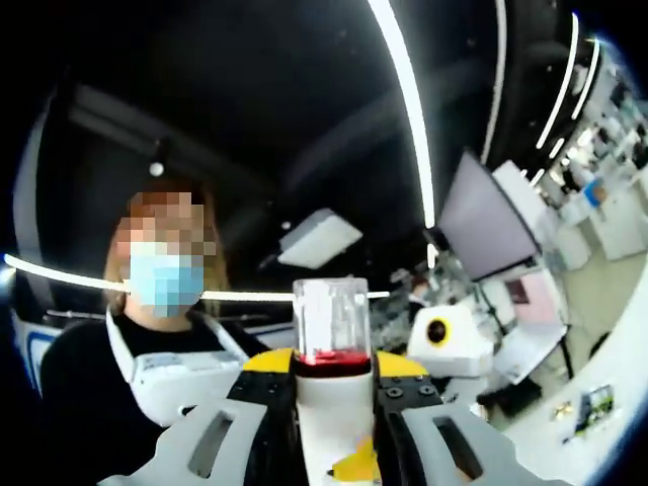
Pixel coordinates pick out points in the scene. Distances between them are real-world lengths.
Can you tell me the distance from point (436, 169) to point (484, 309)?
8.950 ft

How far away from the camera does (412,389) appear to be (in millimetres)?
68

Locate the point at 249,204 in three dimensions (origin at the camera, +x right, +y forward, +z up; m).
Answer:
(-1.021, 2.328, 0.574)

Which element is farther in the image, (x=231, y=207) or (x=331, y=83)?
(x=231, y=207)

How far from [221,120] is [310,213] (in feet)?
5.652

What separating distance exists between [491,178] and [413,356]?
21.19 inches

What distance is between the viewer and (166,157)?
136.9 cm

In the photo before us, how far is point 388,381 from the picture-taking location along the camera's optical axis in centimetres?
7.8

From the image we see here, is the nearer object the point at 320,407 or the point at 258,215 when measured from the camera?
the point at 320,407

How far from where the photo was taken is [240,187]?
6.853 feet

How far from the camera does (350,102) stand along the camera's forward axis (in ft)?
5.786

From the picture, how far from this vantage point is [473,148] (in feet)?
9.803

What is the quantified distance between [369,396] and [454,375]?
0.319 feet

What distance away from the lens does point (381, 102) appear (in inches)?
71.93

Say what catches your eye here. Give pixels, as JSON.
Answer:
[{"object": "clear cap", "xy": [331, 317]}]

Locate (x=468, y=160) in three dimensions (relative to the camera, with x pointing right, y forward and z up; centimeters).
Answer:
(38.7, 50.7, 27.3)

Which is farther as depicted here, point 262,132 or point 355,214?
point 355,214

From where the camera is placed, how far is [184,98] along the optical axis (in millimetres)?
1080
